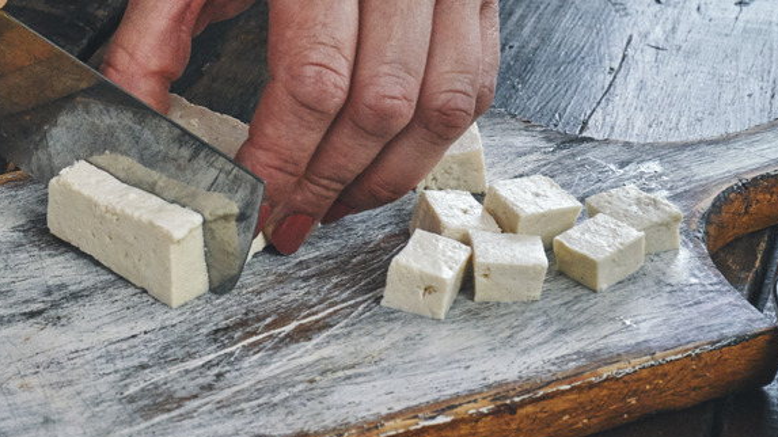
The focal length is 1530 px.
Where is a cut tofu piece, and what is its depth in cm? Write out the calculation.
Pixel: (131, 232)
Edge pixels: (50, 181), (207, 281)
Apparent span = sqrt((207 - 50)^2 + (281 - 181)^2) = 186 px
True span: about 4.3 cm
Distance = focal length * true span / apparent span = 1530 * 4.3 / 186 = 35.4 cm
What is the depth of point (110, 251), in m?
0.36
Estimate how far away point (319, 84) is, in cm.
34.3
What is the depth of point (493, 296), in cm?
35.7
